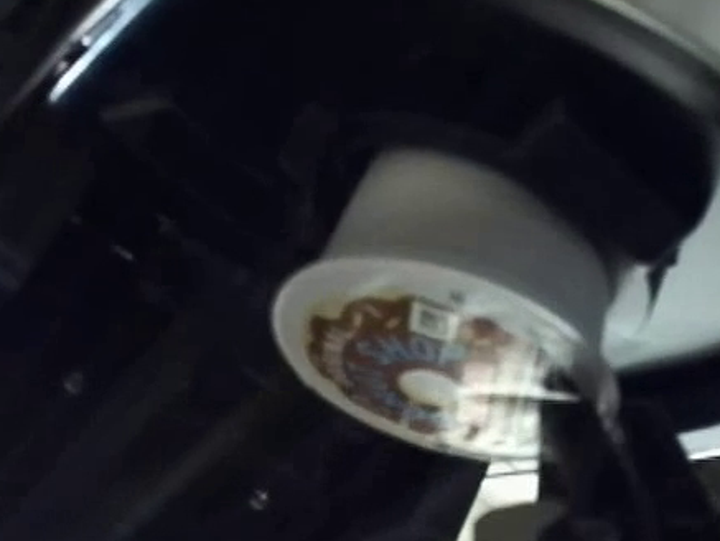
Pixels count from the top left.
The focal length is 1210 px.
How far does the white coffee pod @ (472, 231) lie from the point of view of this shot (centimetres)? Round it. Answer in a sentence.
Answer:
The estimated depth of the white coffee pod @ (472, 231) from the camera is 16 cm.
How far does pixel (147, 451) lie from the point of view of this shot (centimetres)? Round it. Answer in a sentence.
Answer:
The estimated depth of pixel (147, 451) from the camera is 21 cm.
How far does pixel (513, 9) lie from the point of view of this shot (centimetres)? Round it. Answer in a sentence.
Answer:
The estimated depth of pixel (513, 9) from the camera is 14 cm.
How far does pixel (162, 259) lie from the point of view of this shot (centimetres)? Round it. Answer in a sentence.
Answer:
The estimated depth of pixel (162, 259) from the camera is 21 cm.
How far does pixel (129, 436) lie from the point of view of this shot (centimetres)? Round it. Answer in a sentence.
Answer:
The estimated depth of pixel (129, 436) from the camera is 21 cm.
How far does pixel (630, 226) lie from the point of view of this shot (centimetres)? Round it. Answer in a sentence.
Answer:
The estimated depth of pixel (630, 226) from the camera is 16 cm.
